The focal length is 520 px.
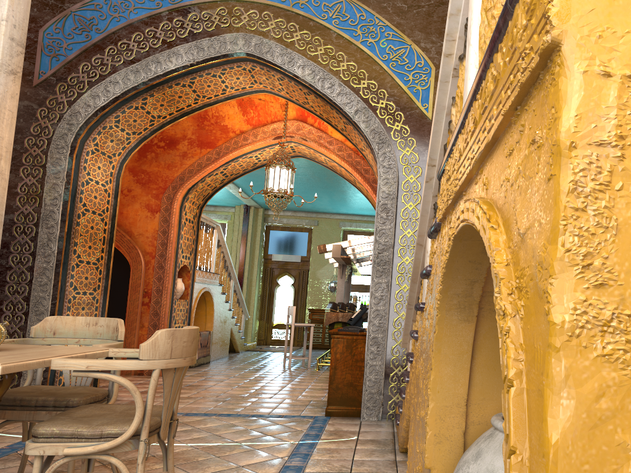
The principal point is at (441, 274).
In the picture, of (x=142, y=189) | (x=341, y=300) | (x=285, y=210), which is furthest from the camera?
(x=285, y=210)

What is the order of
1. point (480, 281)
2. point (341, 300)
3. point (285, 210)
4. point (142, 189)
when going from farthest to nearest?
point (285, 210), point (341, 300), point (142, 189), point (480, 281)

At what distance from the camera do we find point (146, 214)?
9303 millimetres

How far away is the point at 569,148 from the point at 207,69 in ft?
23.1

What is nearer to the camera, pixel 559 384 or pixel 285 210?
pixel 559 384

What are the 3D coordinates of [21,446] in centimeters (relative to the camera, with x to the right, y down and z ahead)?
(-363, 150, 457)

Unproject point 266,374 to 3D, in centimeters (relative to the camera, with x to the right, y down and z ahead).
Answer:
(-334, 192, 1009)

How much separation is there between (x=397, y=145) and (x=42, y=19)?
176 inches

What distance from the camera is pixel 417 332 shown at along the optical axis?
11.4 feet

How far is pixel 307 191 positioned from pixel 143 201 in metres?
5.30

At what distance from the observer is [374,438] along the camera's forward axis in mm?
5424

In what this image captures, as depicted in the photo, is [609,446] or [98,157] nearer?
[609,446]

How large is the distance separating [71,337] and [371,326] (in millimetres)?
3077

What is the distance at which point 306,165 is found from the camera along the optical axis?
11652 millimetres

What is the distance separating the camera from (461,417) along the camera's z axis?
219 cm

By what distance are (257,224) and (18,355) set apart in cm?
1466

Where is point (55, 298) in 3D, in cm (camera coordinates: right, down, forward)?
(-447, 28, 607)

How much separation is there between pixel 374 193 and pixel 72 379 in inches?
252

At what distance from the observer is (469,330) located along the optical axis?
2124 millimetres

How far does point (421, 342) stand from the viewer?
3.16m

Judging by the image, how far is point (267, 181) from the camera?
28.0 ft

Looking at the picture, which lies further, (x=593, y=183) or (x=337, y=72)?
(x=337, y=72)

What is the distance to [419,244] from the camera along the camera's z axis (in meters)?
4.15
